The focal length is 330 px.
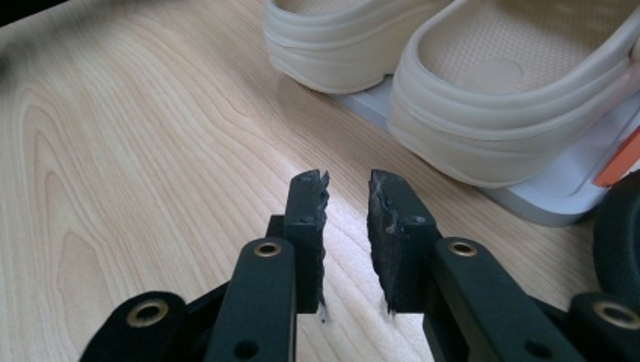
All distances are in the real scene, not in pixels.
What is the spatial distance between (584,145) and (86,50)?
15.63 inches

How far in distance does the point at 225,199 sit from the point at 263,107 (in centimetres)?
7.7

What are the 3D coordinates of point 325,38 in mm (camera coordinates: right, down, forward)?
(3, -78, 179)

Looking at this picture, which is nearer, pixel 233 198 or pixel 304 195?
pixel 304 195

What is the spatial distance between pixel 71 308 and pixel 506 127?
221 millimetres

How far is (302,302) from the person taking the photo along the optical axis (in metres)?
0.082

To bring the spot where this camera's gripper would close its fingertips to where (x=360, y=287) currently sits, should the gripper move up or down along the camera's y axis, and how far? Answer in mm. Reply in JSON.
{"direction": "down", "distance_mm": 44}

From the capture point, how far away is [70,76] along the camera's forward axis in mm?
284

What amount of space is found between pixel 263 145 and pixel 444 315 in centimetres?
16.4

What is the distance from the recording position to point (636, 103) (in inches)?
7.32

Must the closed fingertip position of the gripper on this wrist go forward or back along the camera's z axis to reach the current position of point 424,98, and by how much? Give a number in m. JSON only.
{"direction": "forward", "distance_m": 0.028}

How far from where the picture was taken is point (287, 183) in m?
0.194

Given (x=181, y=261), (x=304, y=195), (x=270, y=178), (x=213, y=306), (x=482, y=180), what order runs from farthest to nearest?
(x=270, y=178) > (x=181, y=261) > (x=482, y=180) > (x=304, y=195) > (x=213, y=306)

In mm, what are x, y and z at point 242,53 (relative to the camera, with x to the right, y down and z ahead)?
(-65, -107, 275)

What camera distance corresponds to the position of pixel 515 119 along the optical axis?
12.9 centimetres

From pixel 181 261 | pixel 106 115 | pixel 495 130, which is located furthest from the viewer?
pixel 106 115

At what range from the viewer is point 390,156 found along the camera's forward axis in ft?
0.650

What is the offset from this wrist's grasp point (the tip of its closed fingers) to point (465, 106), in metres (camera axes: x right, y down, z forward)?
(0.050, -0.036, 0.019)

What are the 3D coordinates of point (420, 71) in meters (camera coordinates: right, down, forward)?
(0.043, -0.047, 0.141)

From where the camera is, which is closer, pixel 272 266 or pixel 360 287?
pixel 272 266

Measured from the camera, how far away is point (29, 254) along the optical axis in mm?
187

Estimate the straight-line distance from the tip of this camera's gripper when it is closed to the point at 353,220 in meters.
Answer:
0.066

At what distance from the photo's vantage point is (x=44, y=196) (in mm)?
210

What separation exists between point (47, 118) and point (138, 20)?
0.450 ft

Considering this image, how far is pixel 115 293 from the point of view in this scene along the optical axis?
16.7cm

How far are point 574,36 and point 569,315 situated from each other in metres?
0.183

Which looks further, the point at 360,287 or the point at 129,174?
the point at 129,174
